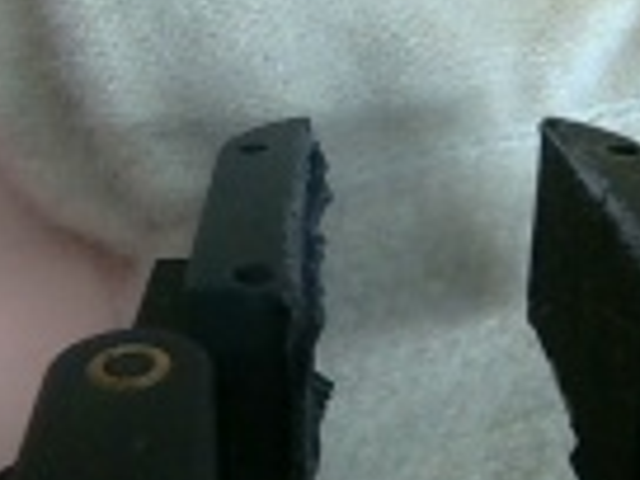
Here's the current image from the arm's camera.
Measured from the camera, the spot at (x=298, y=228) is 0.081 metres away.
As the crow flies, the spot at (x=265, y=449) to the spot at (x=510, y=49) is 0.046 metres.
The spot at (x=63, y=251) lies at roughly 0.145 metres from the camera.
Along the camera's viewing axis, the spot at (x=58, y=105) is 0.099 metres out.
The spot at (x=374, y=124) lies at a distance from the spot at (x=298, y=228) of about 0.018 metres.
